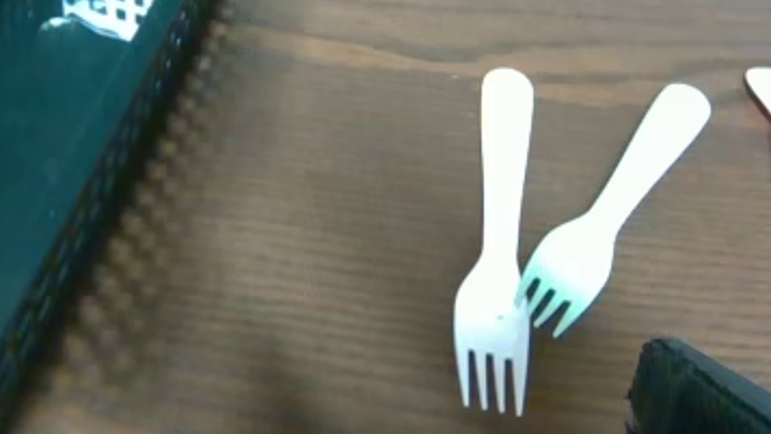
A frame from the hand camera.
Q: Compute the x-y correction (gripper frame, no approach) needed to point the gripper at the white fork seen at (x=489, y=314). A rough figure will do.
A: Right: 7 centimeters, down: 9 centimeters
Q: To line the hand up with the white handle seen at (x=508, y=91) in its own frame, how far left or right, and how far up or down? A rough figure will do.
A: Right: 9 centimeters, down: 5 centimeters
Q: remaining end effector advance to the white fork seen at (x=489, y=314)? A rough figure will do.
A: 12 centimeters
